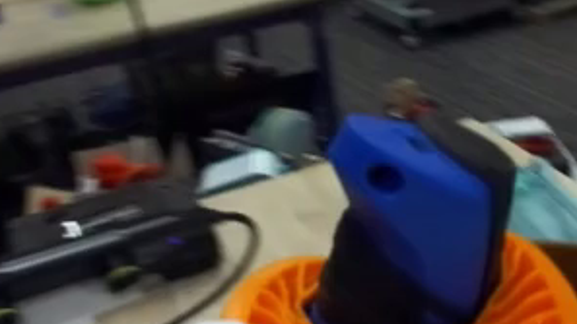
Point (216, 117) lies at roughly 7.6 ft from the camera.
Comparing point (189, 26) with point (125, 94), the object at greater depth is point (125, 94).
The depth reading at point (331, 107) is 7.7 ft.
